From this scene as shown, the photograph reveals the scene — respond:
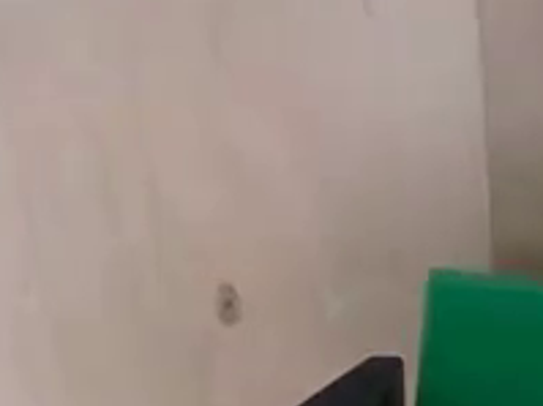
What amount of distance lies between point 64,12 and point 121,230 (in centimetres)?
2.9

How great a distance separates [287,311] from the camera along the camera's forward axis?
120mm

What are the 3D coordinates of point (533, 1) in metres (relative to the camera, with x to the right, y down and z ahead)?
(0.030, -0.024, 0.100)

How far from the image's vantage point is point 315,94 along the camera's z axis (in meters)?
0.11

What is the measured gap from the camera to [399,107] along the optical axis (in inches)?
4.28

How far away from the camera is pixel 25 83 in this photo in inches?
5.18

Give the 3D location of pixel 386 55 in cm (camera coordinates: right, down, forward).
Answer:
(1.4, -1.8, 10.9)

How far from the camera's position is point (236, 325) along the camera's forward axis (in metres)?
0.12

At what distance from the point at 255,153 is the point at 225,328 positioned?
0.02m

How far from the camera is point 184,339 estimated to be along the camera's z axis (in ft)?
0.42

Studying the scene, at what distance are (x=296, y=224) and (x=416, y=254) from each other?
0.02 m

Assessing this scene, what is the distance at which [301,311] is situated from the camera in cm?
11.9

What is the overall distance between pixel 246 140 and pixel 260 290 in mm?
20

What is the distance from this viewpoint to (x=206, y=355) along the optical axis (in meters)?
0.13

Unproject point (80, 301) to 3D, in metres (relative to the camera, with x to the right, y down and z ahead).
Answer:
(-0.026, 0.014, 0.134)

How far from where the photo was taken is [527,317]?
8.6 cm

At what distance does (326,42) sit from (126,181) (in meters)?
0.03

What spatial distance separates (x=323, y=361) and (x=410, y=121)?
0.03 meters
